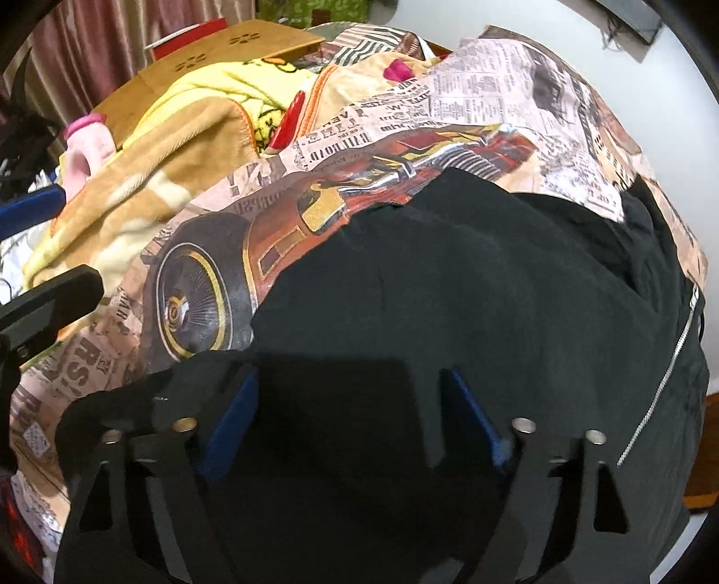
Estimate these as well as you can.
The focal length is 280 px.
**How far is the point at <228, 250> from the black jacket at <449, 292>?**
The Euclidean distance from the point at <228, 250> to the black jacket at <449, 292> measures 0.141 m.

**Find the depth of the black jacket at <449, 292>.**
The black jacket at <449, 292> is at a depth of 0.135 m.

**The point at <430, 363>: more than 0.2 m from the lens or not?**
No

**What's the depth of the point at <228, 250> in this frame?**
The camera depth at the point at <228, 250> is 0.172 m.

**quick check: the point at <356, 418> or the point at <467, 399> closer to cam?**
Of the point at <356, 418> and the point at <467, 399>, the lower depth value goes to the point at <467, 399>.

